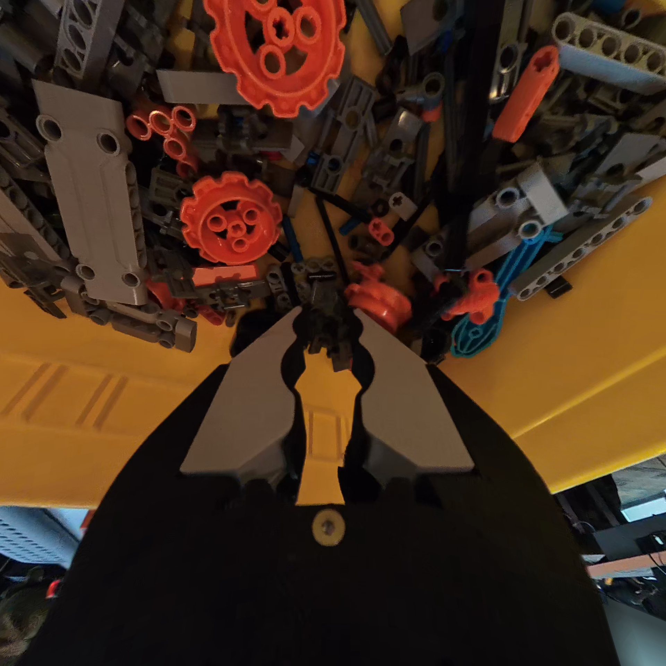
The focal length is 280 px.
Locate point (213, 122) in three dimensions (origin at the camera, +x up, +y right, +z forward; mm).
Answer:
(78, -44, 103)

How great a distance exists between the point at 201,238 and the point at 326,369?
0.349 ft

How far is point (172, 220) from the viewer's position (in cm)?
11.5

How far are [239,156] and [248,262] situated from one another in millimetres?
44

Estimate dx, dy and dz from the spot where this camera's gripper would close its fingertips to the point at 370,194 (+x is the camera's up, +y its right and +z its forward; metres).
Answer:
(0.048, 0.018, -0.030)

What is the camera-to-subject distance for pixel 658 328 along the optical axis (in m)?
0.101

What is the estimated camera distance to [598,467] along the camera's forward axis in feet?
0.357

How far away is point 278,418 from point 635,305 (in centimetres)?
13.9

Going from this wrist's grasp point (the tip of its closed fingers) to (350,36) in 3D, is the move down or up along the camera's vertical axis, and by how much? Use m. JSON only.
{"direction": "up", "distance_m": 0.086}

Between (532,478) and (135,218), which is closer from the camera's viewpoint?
(532,478)

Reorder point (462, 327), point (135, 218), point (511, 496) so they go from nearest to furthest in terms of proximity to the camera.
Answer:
1. point (511, 496)
2. point (135, 218)
3. point (462, 327)

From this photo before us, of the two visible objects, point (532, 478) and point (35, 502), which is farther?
point (35, 502)

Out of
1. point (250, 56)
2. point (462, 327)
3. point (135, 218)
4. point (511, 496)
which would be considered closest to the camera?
point (511, 496)

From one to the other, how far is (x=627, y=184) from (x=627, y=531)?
1.679 meters

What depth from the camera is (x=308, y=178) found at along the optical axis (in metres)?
0.118

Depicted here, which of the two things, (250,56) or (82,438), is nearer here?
(250,56)

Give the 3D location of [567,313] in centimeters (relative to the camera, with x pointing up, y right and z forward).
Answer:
(0.9, 10.7, 12.7)

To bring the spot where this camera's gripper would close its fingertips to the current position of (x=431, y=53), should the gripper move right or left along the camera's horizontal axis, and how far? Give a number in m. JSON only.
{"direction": "right", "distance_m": 0.034}

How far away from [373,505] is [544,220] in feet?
0.386

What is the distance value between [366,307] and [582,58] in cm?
10.5

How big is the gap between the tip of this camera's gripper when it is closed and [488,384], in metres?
0.098

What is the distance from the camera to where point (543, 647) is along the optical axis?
38 millimetres

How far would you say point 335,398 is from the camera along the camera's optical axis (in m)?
0.173

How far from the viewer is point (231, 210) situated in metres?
0.115

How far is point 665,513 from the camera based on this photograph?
1.015 m

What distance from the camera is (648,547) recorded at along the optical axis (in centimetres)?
103.8

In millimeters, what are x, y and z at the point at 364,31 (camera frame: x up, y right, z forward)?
(100, 10, 93)
